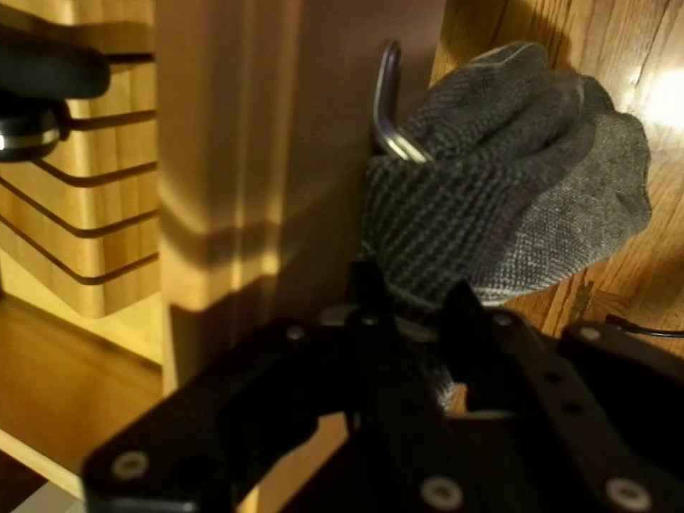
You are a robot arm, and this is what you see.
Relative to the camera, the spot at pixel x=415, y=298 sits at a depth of 163 millimeters.
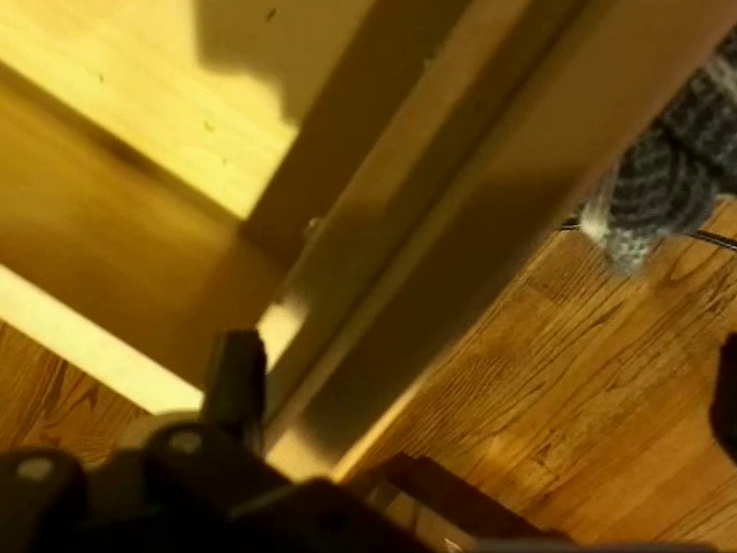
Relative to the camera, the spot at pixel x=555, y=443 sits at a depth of 1236 millimeters.
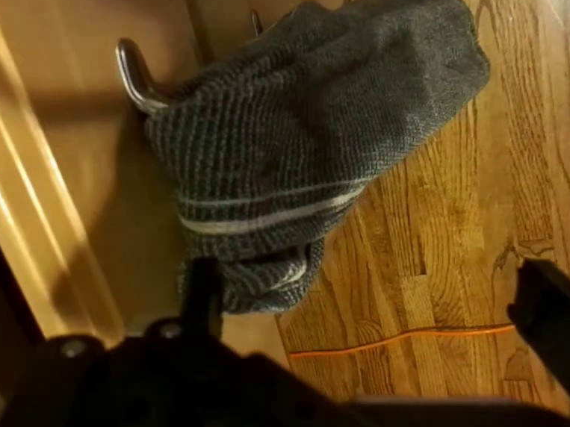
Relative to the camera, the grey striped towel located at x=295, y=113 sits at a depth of 244 millimeters.
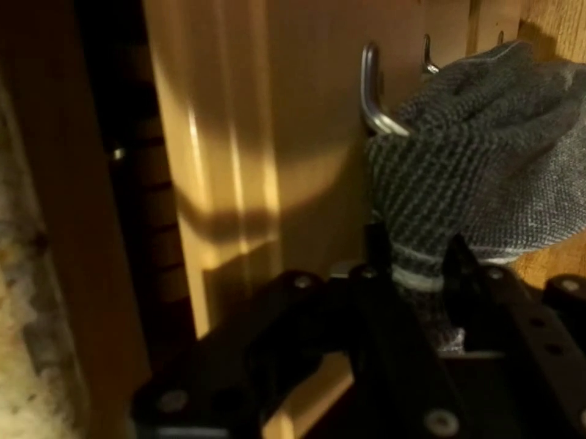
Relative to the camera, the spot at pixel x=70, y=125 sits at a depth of 122 millimeters.
